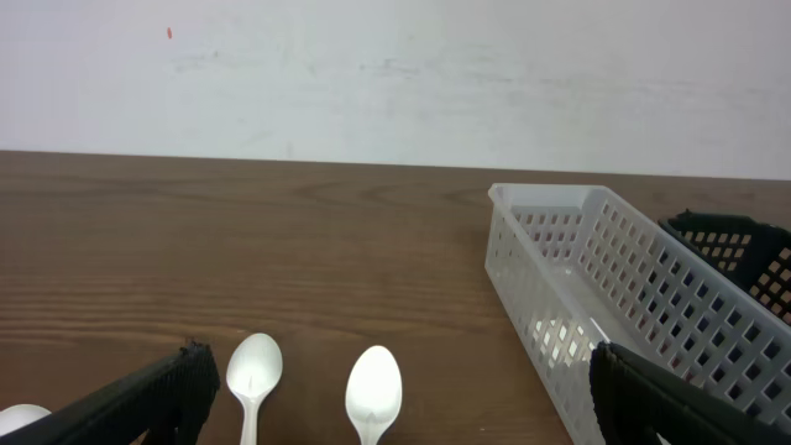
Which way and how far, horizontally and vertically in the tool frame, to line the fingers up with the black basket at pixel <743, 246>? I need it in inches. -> Right: 12.9 inches, down: 4.5 inches.
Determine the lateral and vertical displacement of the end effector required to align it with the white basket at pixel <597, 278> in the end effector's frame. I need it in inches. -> Right: 7.9 inches, down: 6.1 inches.
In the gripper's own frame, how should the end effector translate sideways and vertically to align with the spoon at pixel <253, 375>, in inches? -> Left: 3.9 inches, down: 5.7 inches.
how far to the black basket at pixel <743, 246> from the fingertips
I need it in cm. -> Roughly 43.5 centimeters.
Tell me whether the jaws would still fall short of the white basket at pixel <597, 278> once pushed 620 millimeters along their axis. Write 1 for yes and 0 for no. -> 0
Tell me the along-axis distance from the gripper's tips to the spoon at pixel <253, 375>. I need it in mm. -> Roughly 131 millimeters.
